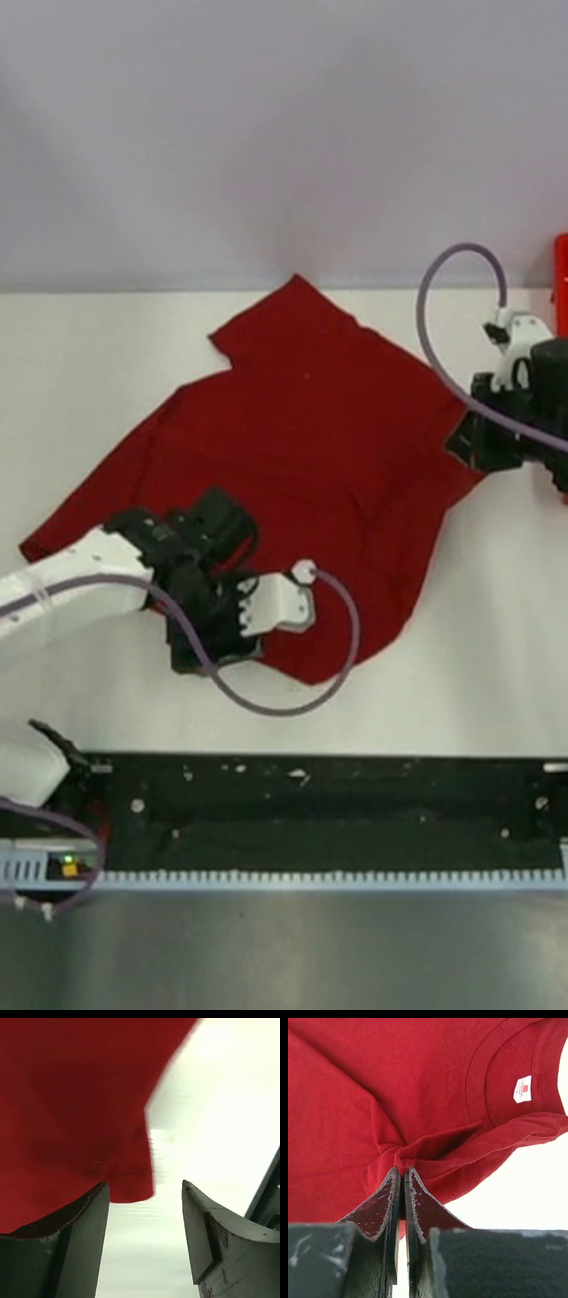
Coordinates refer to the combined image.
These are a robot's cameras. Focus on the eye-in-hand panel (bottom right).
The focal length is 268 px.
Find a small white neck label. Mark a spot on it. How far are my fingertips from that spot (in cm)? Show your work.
Where the fingertips would meet: pixel (403, 1173), depth ≈ 14.9 cm
Small white neck label: pixel (523, 1088), depth ≈ 27.1 cm
Ahead = object depth - fingertip depth = 27.1 - 14.9 = 12.2 cm
Right of the fingertips ≈ 11.9 cm
Down from the fingertips ≈ -6.9 cm
Distance = √(ahead² + right² + down²) = √(12.2² + 11.9² + (-6.9)²) = 18.4 cm
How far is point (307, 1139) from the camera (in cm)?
36.1
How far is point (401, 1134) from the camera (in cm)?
31.6
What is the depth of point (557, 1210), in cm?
26.3
